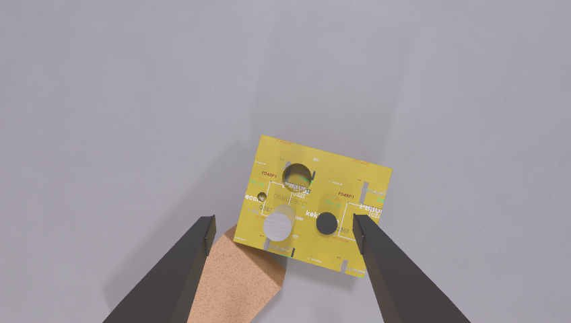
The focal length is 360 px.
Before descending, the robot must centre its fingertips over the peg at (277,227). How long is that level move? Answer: Roughly 2.0 cm
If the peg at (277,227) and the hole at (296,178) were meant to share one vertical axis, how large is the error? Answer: Roughly 3.4 cm
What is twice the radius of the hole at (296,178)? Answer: Roughly 2.5 cm
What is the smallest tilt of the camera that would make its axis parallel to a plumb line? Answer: Roughly 4 degrees
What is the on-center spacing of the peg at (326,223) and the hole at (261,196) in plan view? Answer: Roughly 5.9 cm
